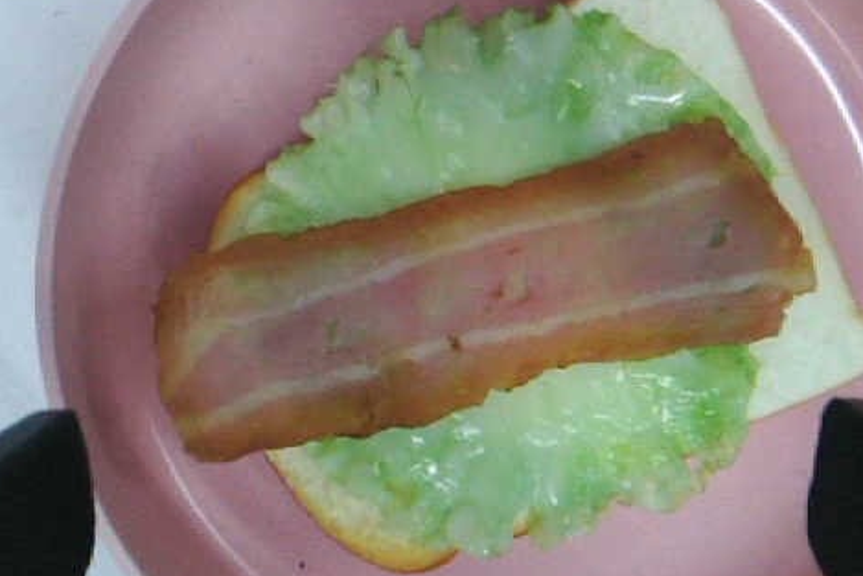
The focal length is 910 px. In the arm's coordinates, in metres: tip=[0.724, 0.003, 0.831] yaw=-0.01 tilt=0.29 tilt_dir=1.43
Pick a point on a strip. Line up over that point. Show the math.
Strip: pixel (357, 326)
Where the gripper would land: (435, 385)
Gap right in the picture ≈ -0.015 m
Gap up in the picture ≈ 0.010 m
Picture right, in the arm's axes = (cos(yaw), sin(yaw)) = (cos(-0.01), sin(-0.01)) = (1.000, -0.010)
Picture up, in the arm's axes = (-sin(yaw), cos(yaw)) = (0.010, 1.000)
Move = gap right × picture right + gap up × picture up = -0.015 × (1.000, -0.010) + 0.010 × (0.010, 1.000) = (-0.015, 0.010) m
New position = tip + move = (0.724, 0.003) + (-0.015, 0.010) = (0.709, 0.013) m
Length of the move = √((-0.015)² + 0.010²) = 0.018 m
Lined up to begin with (within 0.02 m)? 0.018 < 0.02, so yes
